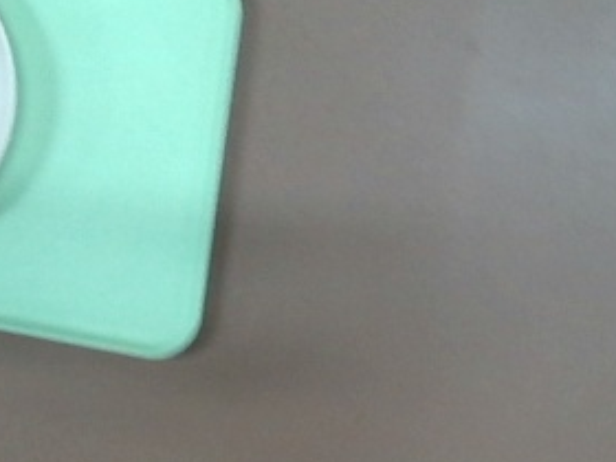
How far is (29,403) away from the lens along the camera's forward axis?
1.994 ft

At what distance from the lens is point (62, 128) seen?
0.583 m

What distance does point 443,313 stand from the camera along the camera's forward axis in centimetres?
55.6

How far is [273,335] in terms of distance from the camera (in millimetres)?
575

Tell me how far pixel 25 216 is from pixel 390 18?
0.280 meters

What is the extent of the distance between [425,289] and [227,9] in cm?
22.1

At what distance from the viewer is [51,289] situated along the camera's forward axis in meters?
0.593

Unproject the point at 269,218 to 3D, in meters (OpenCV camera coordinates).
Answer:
(-0.025, -0.007, 0.569)

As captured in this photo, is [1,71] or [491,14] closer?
[491,14]

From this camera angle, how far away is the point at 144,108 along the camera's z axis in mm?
573

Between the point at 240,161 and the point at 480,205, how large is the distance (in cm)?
15.9

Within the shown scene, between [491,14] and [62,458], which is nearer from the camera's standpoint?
[491,14]

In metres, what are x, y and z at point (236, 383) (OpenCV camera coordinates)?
(-0.049, 0.106, 0.582)

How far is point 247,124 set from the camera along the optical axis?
565 mm

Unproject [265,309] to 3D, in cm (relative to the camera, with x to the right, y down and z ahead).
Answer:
(-2.9, 5.3, 57.5)

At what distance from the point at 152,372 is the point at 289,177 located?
0.167 m

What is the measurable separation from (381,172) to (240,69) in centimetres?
11.4

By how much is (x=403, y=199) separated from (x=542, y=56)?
0.123m

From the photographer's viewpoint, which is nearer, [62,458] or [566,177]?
[566,177]

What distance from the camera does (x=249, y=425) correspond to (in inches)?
22.97

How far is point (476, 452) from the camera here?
22.06 inches
